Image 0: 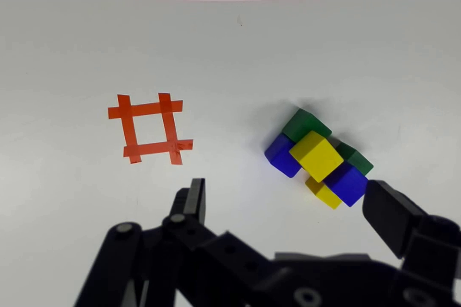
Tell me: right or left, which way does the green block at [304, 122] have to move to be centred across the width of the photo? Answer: left
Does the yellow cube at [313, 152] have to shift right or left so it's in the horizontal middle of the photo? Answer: left
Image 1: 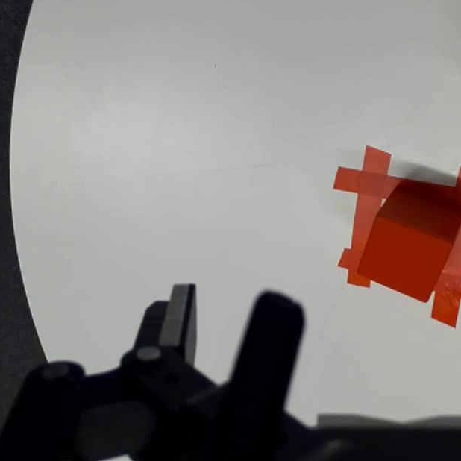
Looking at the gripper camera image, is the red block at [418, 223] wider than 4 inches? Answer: no
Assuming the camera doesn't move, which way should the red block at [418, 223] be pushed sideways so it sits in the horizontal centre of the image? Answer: left
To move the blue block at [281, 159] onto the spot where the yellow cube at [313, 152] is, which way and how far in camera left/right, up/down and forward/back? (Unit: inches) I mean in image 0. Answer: right by 1.4 inches, up by 0.4 inches, back by 2.1 inches
